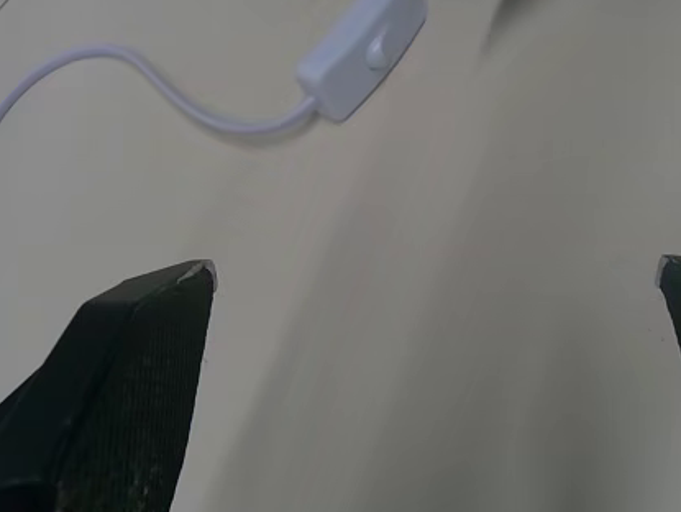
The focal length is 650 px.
| camera depth of the switch at x=365, y=41 | 21.4 centimeters |
| point x=581, y=91 observed depth | 20.7 centimeters |
| point x=601, y=463 distance to camera | 15.5 centimeters |
| point x=317, y=466 depth value | 18.1 centimeters |
| point x=455, y=417 camera depth | 17.7 centimeters |
| point x=7, y=251 distance from lens | 24.7 centimeters |
| estimated 3D distance, the switch at x=365, y=41 to point x=317, y=466 | 13.5 centimeters |
| estimated depth of point x=475, y=164 | 20.8 centimeters |
